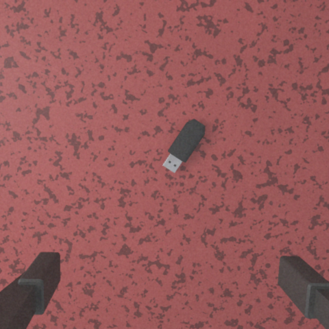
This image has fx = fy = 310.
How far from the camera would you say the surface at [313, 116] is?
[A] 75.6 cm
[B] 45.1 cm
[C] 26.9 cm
[C]
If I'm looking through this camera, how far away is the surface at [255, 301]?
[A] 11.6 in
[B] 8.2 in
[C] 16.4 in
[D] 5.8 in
[A]
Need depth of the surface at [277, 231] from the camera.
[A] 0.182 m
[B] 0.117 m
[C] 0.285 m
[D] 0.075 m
[C]
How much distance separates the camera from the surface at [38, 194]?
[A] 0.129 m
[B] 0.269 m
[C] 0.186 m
[B]
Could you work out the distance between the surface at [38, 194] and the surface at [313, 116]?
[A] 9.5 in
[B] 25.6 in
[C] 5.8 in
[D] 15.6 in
[A]
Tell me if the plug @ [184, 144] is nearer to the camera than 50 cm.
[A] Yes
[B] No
[A]
